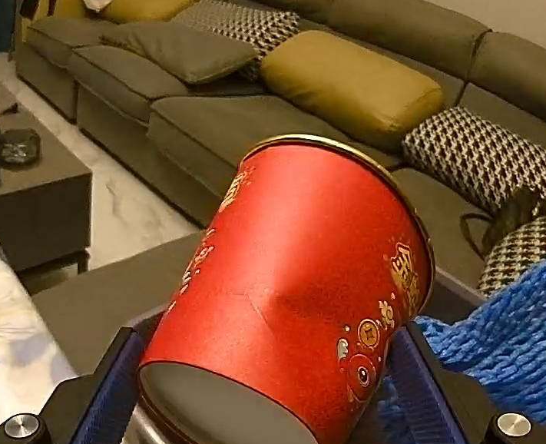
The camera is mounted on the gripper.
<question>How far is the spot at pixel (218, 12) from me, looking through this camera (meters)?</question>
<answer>1.90 m</answer>
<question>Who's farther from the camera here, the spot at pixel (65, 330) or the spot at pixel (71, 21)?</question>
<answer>The spot at pixel (71, 21)</answer>
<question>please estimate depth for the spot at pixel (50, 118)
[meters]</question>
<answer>1.96 m</answer>
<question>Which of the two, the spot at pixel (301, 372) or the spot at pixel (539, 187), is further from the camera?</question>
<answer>The spot at pixel (539, 187)</answer>
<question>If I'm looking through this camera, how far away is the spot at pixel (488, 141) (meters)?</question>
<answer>1.25 m</answer>
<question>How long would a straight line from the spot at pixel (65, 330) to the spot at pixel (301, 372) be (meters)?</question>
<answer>0.60 m</answer>
